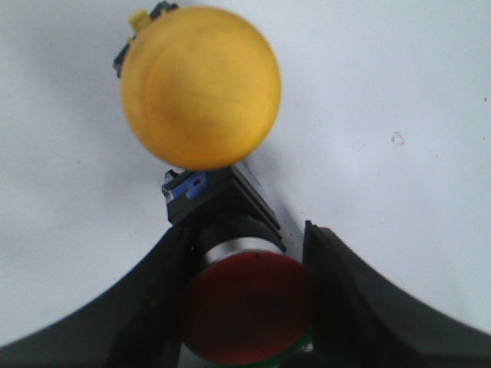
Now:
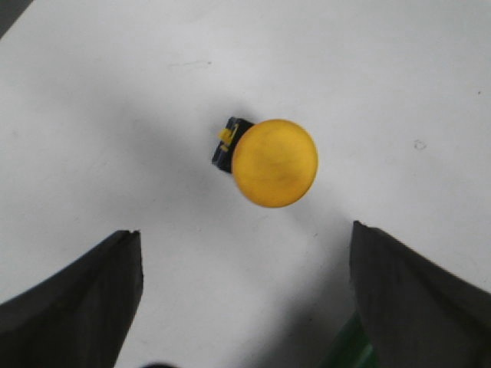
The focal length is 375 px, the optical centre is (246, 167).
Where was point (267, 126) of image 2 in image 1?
[206, 18]
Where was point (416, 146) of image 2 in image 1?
[394, 136]
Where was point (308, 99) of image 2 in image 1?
[286, 23]
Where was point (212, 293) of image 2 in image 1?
[72, 250]
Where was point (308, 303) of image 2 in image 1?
hidden
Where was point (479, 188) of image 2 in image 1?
[440, 205]
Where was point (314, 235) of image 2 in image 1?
hidden
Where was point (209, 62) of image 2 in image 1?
out of view
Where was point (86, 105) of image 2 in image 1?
out of view
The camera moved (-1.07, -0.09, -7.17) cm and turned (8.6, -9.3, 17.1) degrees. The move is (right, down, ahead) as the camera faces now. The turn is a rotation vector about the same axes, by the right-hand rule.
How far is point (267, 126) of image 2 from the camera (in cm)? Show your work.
Same point in image 1: (206, 18)
Lens distortion: small
Without the rotation = (206, 18) rotated by (-8.6, 9.3, -17.1) degrees = (235, 89)
Shift in y = 89 − 126 = -37 px
Pixels from centre = 89 − 167 = -78 px
Depth = (focal length × move down − pixels from centre × move ahead) / shift = (375 × (-0.09) − (-78) × (-7.17)) / (-37) = (-33.75 − 559.26) / (-37) = -593.01 / (-37) = 16.0 cm
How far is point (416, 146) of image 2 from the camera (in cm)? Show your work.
Same point in image 1: (394, 136)
Lens distortion: small
Without the rotation = (394, 136) rotated by (-8.6, 9.3, -17.1) degrees = (458, 137)
Shift in x = 458 − 416 = 42 px
Pixels from centre = 458 − 246 = 212 px
Depth = (focal length × move right − pixels from centre × move ahead) / shift = (375 × (-1.07) − 212 × (-7.17)) / 42 = (-401.25 − (-1520.04)) / 42 = 1118.79 / 42 = 26.6 cm
